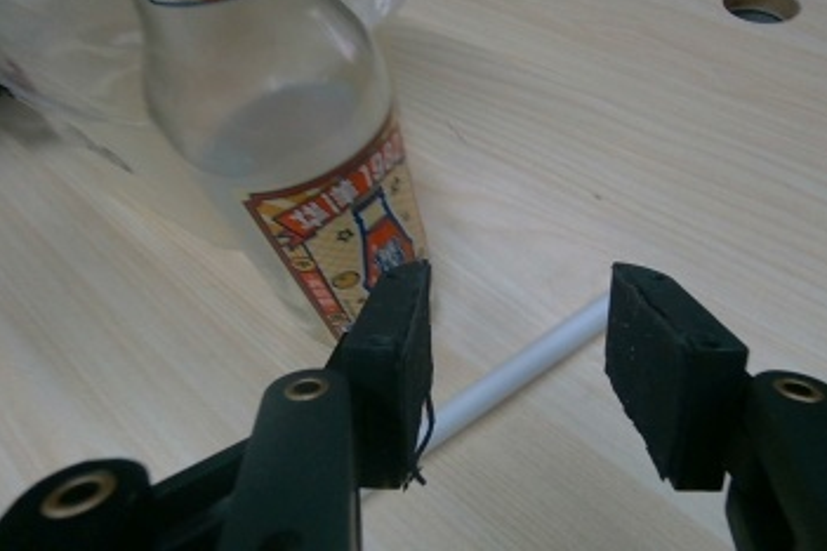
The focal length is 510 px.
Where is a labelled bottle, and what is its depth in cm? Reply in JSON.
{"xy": [265, 76], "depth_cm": 13.4}
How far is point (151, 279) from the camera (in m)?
0.253
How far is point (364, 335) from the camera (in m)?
0.076
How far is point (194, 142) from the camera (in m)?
0.140
